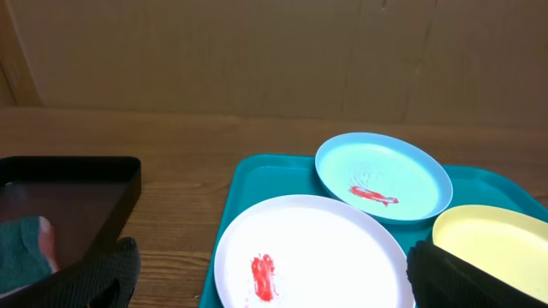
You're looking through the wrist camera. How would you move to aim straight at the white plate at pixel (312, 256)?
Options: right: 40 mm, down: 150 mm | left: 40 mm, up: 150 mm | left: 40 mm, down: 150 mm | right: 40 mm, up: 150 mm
right: 40 mm, down: 150 mm
